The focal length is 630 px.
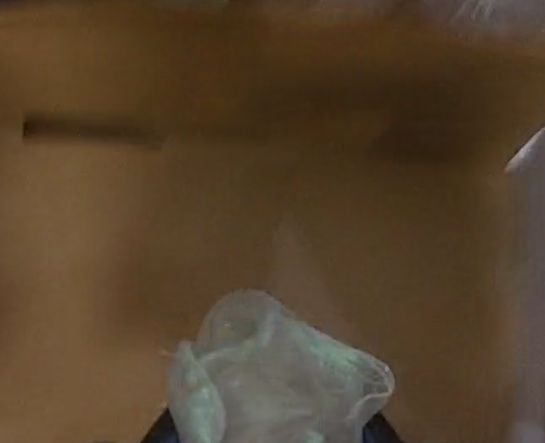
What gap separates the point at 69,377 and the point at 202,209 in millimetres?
73

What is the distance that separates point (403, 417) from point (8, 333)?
136 millimetres

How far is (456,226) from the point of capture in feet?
0.697

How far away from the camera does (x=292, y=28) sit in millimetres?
168

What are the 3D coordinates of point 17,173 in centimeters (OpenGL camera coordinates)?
(-9.6, 1.9, -22.6)

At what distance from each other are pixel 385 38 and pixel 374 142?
0.055m

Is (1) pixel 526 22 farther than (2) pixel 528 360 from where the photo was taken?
Yes

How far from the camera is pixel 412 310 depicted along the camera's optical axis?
203 millimetres

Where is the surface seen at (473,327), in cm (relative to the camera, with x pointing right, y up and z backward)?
(6.6, -3.4, -19.9)

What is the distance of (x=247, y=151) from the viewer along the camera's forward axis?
225 millimetres

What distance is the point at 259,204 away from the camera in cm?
21.8

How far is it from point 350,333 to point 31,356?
0.107 m

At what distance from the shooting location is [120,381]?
0.196 m

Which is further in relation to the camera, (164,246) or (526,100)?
(164,246)

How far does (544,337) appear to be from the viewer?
177 mm

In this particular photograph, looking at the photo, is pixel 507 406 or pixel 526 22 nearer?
pixel 507 406

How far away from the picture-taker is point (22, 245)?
0.706 feet

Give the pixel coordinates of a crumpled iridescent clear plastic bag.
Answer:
[270, 424]
